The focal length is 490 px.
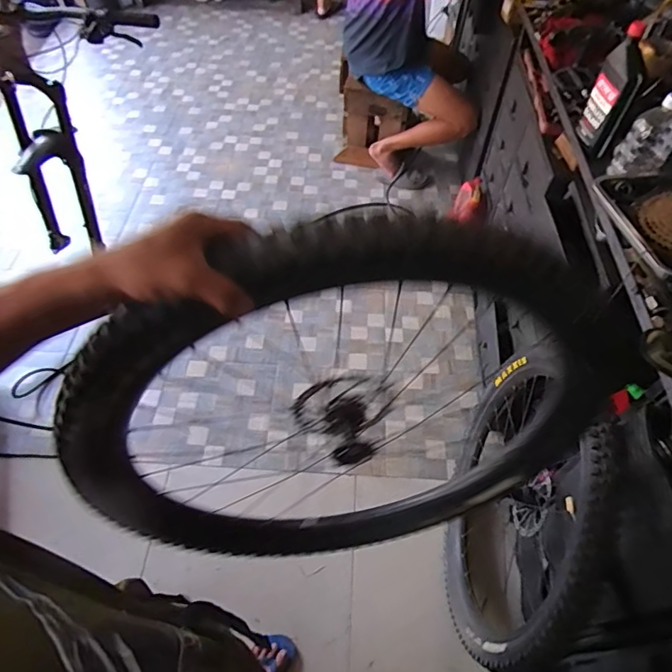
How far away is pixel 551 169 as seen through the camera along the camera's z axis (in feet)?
4.224

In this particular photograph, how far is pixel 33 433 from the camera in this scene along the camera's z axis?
1546 mm

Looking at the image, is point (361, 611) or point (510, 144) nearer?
point (361, 611)

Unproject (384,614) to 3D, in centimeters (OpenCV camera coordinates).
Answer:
(13.3, 76.2, 132.6)

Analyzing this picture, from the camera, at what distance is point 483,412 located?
4.763ft

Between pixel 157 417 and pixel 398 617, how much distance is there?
0.995 m

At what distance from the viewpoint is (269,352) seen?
181.7 cm

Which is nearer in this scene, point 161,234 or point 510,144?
point 161,234

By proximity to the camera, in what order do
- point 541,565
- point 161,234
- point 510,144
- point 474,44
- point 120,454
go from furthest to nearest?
point 474,44 → point 510,144 → point 541,565 → point 120,454 → point 161,234

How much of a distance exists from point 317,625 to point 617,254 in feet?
3.865

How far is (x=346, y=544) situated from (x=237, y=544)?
20.7cm

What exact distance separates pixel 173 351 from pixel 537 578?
1.135 m

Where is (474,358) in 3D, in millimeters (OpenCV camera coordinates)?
(510, 82, 1786)

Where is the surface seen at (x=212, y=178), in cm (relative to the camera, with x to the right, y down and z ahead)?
(-61.9, -78.9, 243.0)

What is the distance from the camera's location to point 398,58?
195.5cm

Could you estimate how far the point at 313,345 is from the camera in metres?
1.842

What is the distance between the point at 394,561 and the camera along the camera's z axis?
139.3 cm

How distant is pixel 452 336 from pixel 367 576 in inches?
35.74

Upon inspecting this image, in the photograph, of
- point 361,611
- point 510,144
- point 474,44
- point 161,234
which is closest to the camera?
point 161,234

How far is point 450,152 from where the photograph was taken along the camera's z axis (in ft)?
7.933

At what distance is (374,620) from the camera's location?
1.321 metres

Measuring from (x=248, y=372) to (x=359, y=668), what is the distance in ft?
3.182

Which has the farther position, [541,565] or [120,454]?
[541,565]
